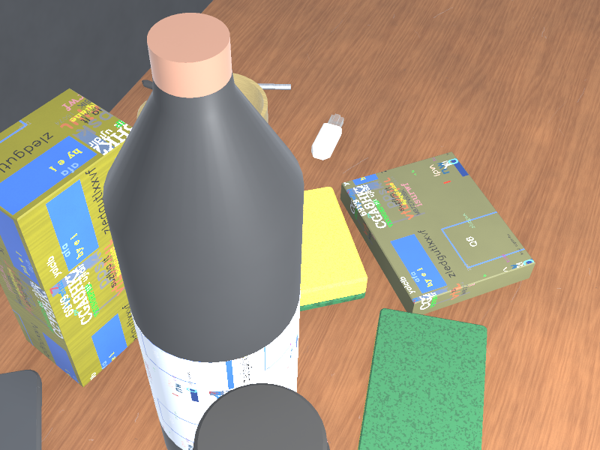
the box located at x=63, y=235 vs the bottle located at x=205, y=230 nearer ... bottle
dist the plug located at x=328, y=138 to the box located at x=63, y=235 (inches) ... 12.0
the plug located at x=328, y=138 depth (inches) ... 26.8
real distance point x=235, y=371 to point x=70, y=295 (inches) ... 5.5
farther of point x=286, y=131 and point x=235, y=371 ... point x=286, y=131
